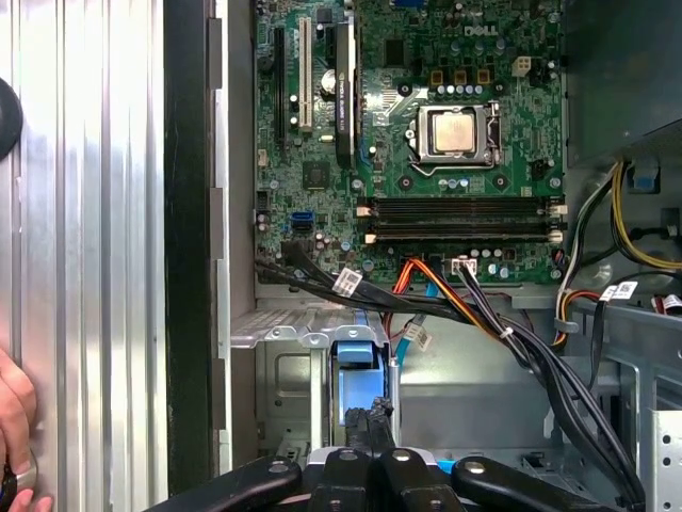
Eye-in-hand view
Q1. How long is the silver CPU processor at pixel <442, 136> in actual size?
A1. 0.074 m

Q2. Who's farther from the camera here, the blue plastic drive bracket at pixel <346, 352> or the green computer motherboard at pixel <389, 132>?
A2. The green computer motherboard

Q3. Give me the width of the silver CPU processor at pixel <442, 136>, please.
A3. 0.049 m

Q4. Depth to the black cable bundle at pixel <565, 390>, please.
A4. 0.247 m

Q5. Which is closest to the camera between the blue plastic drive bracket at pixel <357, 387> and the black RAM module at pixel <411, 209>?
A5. The blue plastic drive bracket

